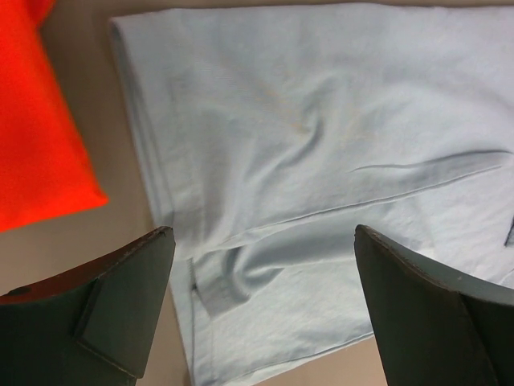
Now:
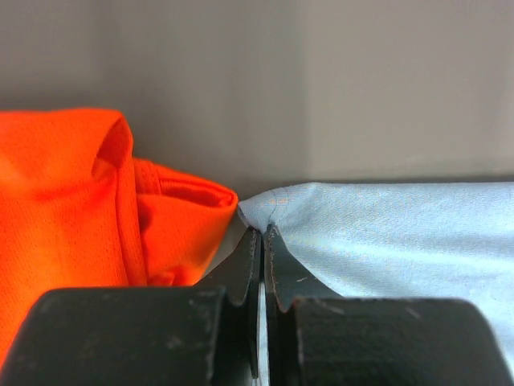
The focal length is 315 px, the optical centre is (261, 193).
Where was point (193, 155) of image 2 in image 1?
out of view
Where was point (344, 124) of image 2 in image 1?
out of view
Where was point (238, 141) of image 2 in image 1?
out of view
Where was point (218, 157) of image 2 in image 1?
out of view
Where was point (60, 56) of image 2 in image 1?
out of view
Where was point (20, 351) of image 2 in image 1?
on the gripper
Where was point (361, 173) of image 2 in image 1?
out of view
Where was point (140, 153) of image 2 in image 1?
out of view
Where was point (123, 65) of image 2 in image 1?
out of view
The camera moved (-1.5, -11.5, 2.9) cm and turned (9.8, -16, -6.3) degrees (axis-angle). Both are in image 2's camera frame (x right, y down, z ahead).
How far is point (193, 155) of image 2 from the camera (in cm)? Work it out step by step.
Same point in image 1: out of view, so can't triangulate
Depth by eye: about 13.9 cm
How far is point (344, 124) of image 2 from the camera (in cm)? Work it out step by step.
Same point in image 1: out of view, so can't triangulate
Depth by eye: about 13.8 cm
